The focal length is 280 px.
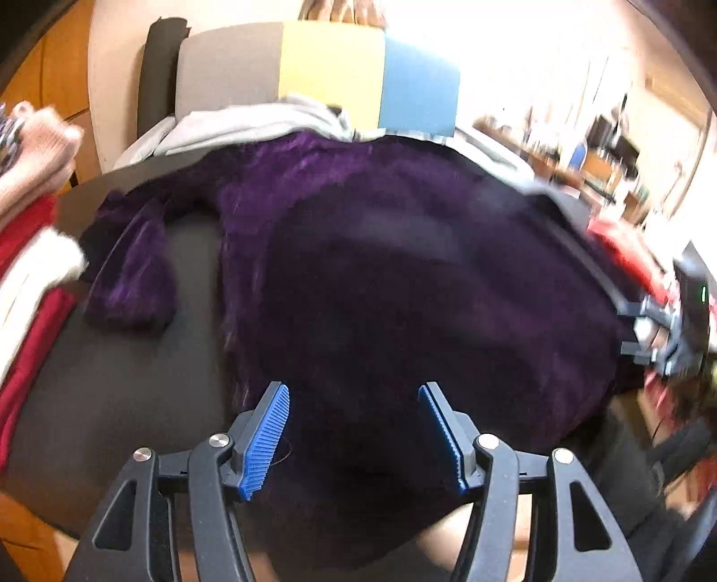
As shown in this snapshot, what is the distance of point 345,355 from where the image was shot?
16.5cm

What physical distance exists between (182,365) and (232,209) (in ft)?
0.547

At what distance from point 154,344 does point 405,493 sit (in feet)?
0.613

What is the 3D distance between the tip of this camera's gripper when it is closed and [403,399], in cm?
3.7

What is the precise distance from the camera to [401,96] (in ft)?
2.643

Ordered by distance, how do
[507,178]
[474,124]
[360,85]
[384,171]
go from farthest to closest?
[474,124] → [360,85] → [507,178] → [384,171]

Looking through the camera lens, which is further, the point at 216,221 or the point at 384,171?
the point at 384,171

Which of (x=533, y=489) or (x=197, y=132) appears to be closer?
(x=533, y=489)

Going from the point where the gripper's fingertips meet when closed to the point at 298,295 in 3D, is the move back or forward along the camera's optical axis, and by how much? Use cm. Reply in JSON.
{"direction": "forward", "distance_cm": 5.8}

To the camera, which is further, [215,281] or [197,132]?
[197,132]

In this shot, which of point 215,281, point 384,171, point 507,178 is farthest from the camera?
point 507,178

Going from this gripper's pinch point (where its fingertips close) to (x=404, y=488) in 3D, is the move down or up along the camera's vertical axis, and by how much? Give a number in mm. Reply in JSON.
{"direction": "down", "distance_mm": 58}

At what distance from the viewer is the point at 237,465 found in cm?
6.6

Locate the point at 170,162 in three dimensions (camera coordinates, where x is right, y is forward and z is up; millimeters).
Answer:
(-321, 351, 260)

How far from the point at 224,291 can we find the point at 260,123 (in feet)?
2.104

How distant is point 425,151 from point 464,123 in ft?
4.056

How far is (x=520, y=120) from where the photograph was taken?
3.523 feet

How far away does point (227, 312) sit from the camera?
0.583 feet

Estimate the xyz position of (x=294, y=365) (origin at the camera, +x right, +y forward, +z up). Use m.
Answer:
(-0.035, 0.159, -0.033)

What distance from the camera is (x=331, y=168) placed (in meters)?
0.319

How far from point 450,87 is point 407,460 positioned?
4.176 feet

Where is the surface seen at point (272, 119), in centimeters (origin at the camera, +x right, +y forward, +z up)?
(-22.2, 59.7, 52.2)

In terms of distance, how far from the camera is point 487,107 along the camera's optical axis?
1138mm

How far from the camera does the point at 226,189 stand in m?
0.265

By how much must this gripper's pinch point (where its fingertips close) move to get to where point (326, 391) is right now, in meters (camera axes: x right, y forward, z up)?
(-0.015, 0.019, -0.011)

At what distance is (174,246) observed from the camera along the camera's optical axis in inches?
8.69

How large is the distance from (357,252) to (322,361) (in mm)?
96
